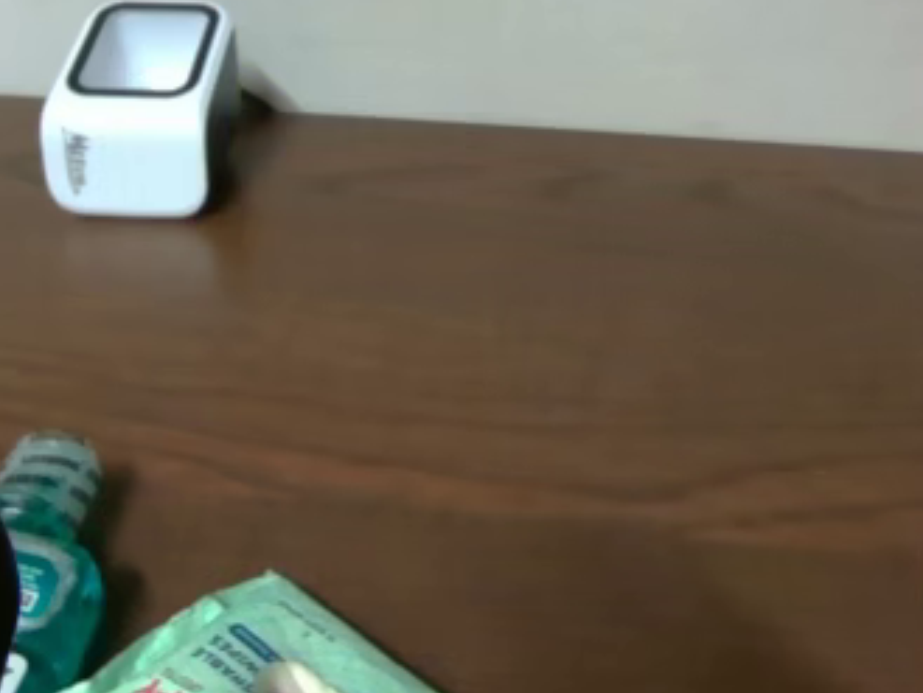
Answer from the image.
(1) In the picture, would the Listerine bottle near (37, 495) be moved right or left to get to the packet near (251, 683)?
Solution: Right
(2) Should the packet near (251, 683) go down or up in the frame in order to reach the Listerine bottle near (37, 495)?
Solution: Up
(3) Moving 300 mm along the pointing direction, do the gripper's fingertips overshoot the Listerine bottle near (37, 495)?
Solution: Yes
